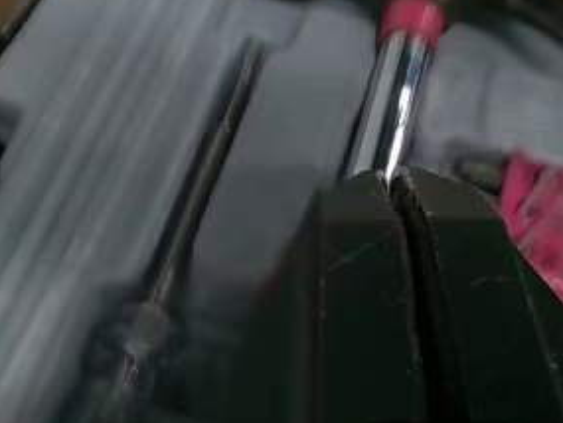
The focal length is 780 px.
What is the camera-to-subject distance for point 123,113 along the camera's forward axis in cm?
14.0

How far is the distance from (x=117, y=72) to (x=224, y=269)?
0.142 ft

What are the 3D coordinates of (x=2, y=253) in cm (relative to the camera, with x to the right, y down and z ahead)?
(-4.4, 0.7, 12.6)

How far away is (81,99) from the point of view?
141 mm

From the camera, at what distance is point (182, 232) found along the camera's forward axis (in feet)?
0.44

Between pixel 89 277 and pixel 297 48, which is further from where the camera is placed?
pixel 297 48

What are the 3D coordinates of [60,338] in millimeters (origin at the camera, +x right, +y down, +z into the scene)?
(-34, 19, 122)

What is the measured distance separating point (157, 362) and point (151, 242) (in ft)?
0.07

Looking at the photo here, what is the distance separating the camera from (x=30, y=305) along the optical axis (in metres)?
0.12

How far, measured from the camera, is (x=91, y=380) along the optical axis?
0.404 feet

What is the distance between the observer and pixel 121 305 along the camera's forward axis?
128 millimetres

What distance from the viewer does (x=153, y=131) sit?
0.14m

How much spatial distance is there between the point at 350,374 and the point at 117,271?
75mm

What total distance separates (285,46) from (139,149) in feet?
0.13

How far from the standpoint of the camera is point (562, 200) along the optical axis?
142 mm

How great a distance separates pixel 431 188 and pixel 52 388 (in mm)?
69

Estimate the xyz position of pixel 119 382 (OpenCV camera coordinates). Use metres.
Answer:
(-0.025, 0.026, 0.123)

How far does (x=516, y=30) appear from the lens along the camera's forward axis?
165mm

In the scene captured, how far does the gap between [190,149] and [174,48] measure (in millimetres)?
22

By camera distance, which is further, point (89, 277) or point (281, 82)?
point (281, 82)
